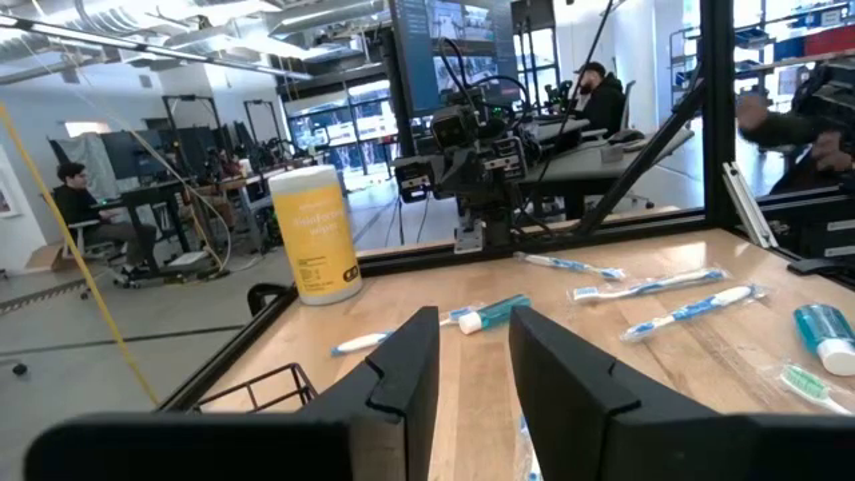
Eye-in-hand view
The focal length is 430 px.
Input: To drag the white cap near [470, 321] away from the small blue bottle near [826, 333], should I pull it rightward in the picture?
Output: No.
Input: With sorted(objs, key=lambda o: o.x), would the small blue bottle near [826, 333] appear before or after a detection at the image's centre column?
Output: After.
